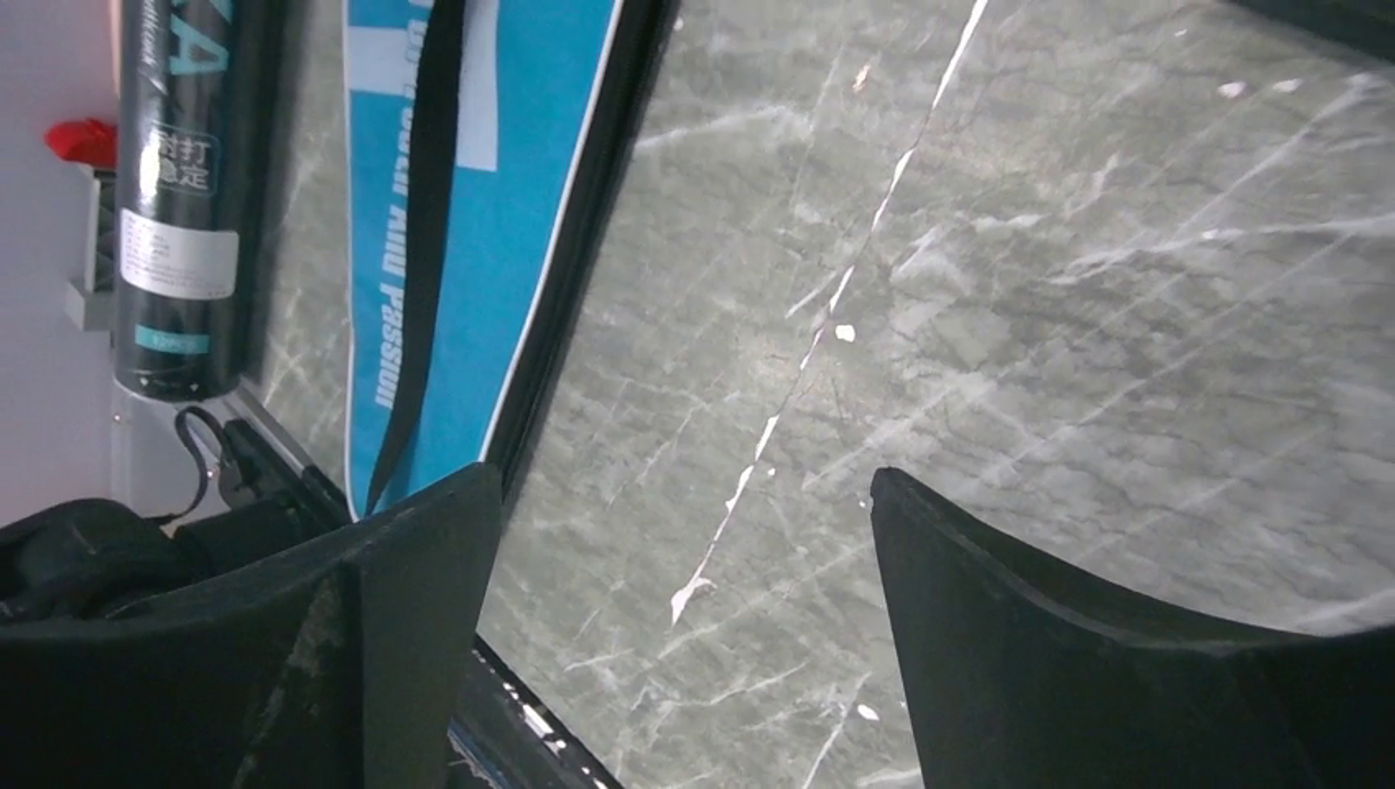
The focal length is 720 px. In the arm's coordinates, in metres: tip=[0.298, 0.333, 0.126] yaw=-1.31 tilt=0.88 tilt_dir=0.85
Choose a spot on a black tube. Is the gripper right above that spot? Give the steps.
Black tube: pixel (201, 45)
Going straight down, the gripper lands at: (883, 398)
Error right in the image ≈ -0.349 m
Error up in the image ≈ 0.157 m
Image right, in the arm's axes = (cos(yaw), sin(yaw)) = (cos(-1.31), sin(-1.31)) = (0.258, -0.966)
Image up, in the arm's axes = (-sin(yaw), cos(yaw)) = (0.966, 0.258)
Move = error right × image right + error up × image up = -0.349 × (0.258, -0.966) + 0.157 × (0.966, 0.258) = (0.062, 0.378) m
Target = tip + move = (0.298, 0.333) + (0.062, 0.378) = (0.360, 0.711) m
Length of the move = √(0.062² + 0.378²) = 0.383 m
Lined up (within 0.02 m)? 0.383 ≥ 0.02, so no
